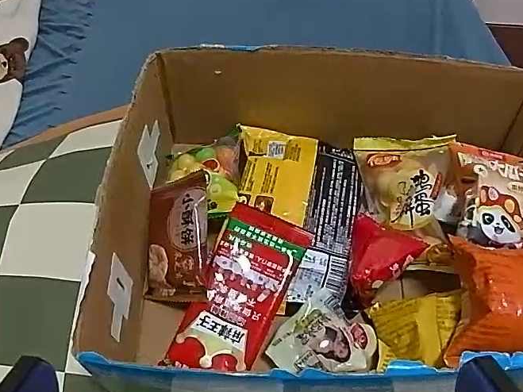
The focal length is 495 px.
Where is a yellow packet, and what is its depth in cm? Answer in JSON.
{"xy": [279, 171], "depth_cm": 35.8}
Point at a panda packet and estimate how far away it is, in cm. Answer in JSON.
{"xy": [498, 195], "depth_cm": 32.5}
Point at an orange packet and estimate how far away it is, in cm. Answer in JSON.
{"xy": [501, 306], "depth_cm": 25.9}
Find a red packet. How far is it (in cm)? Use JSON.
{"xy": [244, 290], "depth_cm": 31.0}
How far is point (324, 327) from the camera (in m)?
0.30
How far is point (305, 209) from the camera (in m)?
0.34
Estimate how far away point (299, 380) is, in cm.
22.2
